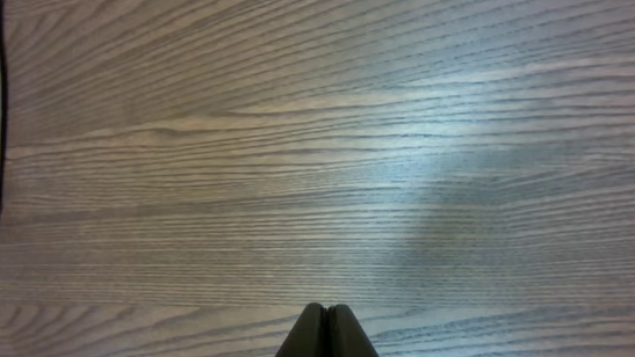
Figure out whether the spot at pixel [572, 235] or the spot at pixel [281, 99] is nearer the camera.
spot at pixel [572, 235]

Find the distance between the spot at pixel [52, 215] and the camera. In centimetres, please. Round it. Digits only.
37

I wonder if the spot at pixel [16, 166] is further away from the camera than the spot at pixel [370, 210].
yes

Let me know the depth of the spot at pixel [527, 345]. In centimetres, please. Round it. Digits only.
25

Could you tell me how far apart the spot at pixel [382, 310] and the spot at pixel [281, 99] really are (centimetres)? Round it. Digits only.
18

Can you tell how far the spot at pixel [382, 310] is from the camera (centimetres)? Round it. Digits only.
28

